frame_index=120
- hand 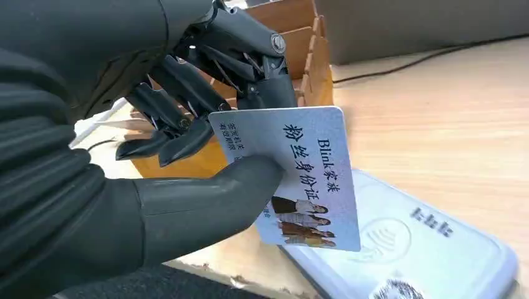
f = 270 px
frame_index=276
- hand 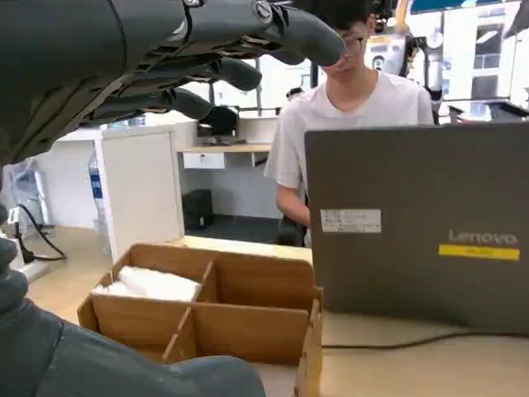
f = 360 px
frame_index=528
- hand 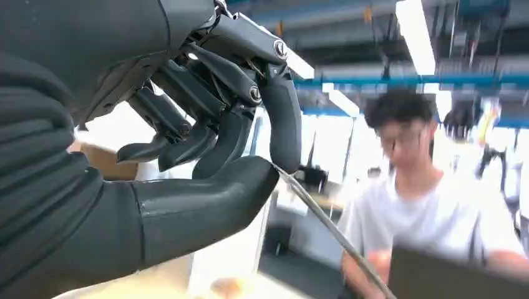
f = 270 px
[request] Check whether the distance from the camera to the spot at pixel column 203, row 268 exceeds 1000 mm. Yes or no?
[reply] No.
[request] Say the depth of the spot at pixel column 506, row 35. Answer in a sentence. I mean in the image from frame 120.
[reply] From the lens, the spot at pixel column 506, row 35 is about 347 mm away.
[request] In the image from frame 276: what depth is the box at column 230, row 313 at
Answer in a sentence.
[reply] The distance from the camera to the box at column 230, row 313 comes out to 280 mm.
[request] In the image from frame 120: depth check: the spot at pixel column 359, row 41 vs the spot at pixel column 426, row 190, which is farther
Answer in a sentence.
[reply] Of the spot at pixel column 359, row 41 and the spot at pixel column 426, row 190, the one sitting further away is the spot at pixel column 359, row 41.
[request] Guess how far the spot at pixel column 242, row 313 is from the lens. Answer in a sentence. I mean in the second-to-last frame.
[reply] The depth of the spot at pixel column 242, row 313 is 278 mm.
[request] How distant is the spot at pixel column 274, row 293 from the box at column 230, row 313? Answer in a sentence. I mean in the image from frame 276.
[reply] The real-world distance between the box at column 230, row 313 and the spot at pixel column 274, row 293 is approximately 51 mm.
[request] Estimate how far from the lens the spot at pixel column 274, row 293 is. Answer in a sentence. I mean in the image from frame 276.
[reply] The spot at pixel column 274, row 293 appears at a camera distance of 316 mm.
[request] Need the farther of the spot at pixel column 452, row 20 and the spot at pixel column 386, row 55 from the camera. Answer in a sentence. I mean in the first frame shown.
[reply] Of the spot at pixel column 452, row 20 and the spot at pixel column 386, row 55, the one with the larger depth is the spot at pixel column 386, row 55.
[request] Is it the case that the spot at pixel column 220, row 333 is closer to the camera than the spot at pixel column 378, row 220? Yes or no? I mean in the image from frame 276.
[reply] Yes.
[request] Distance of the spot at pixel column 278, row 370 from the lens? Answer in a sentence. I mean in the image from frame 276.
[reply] The distance from the camera to the spot at pixel column 278, row 370 is 280 mm.
